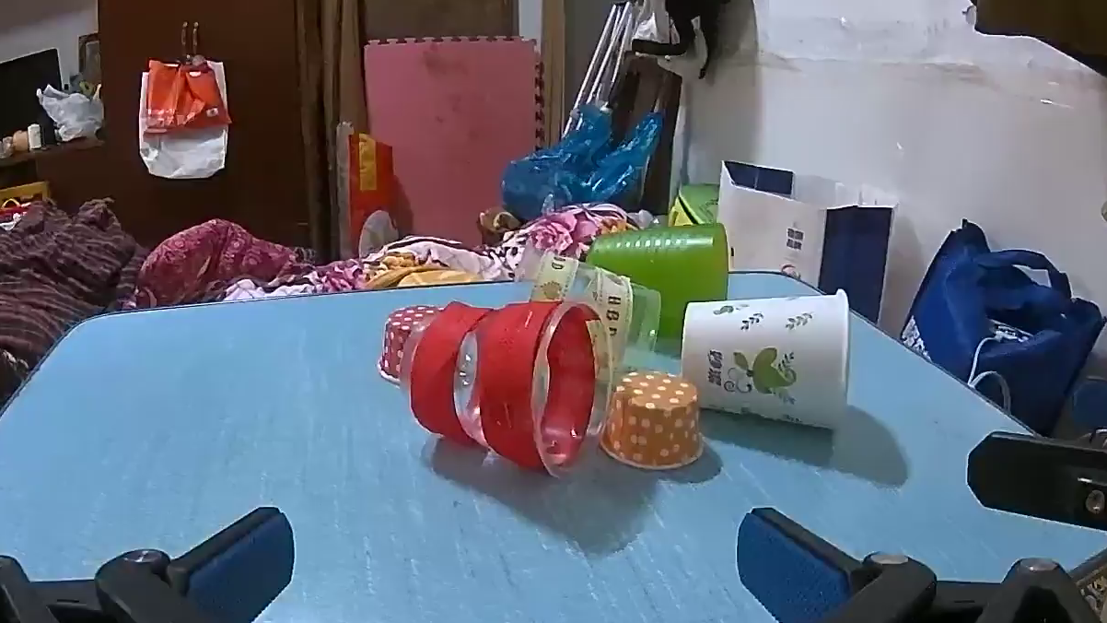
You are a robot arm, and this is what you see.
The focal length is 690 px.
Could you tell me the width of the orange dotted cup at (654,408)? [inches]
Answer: about 1.6 inches
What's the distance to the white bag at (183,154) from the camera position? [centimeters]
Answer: about 219.7 centimeters
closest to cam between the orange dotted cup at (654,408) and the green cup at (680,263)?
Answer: the orange dotted cup
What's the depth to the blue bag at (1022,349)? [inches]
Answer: about 21.8 inches
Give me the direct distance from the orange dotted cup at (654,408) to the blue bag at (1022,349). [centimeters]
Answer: about 52.7 centimeters
